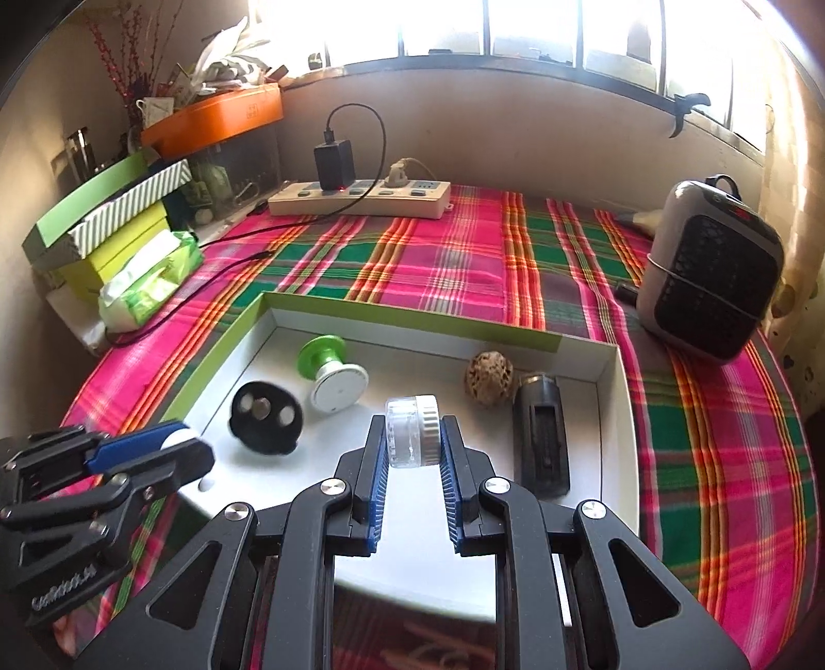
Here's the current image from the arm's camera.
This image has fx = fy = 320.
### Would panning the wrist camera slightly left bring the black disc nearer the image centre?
Yes

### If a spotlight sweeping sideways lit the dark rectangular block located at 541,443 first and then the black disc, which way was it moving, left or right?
Left

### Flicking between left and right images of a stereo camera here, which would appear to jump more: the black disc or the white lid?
The white lid

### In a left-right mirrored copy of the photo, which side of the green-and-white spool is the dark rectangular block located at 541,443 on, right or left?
Left

